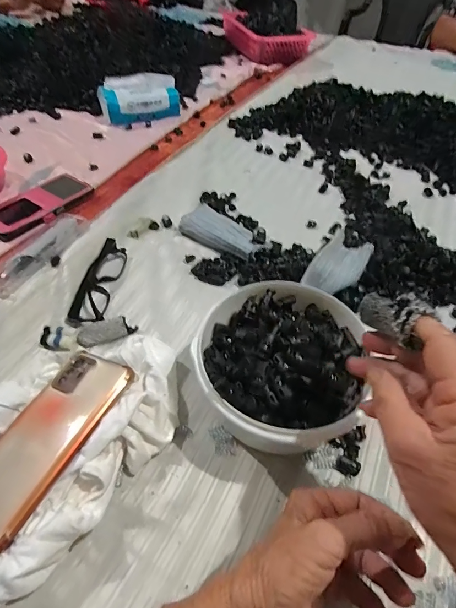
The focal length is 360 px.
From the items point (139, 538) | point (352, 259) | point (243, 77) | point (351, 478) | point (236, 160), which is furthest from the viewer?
point (243, 77)

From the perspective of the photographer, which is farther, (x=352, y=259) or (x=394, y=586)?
(x=352, y=259)

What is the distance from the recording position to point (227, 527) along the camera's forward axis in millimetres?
292

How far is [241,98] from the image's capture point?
893 mm

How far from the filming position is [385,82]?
3.134ft

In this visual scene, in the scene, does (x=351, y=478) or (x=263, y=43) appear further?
(x=263, y=43)

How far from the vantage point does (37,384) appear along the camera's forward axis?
35.1 cm

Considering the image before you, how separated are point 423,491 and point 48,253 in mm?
464

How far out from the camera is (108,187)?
620mm

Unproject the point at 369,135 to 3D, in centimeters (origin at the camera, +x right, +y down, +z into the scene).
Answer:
(28.9, -34.4, 73.5)

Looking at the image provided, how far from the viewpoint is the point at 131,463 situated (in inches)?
12.23

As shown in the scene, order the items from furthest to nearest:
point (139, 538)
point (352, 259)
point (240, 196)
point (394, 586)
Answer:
point (240, 196) → point (352, 259) → point (139, 538) → point (394, 586)

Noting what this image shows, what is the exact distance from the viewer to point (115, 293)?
44.9 centimetres

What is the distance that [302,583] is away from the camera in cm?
20.7

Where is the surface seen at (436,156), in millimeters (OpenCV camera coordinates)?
(389, -275, 673)

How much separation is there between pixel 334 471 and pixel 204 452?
11.8 centimetres

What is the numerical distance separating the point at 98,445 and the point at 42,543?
0.072 meters

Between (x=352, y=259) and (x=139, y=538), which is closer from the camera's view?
(x=139, y=538)

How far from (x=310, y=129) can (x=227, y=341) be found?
0.592m

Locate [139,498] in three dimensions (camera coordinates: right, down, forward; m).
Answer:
(-0.075, 0.164, 0.305)

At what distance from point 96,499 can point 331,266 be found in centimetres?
33.9

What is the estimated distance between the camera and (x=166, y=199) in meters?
0.575

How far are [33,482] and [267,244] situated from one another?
14.61 inches
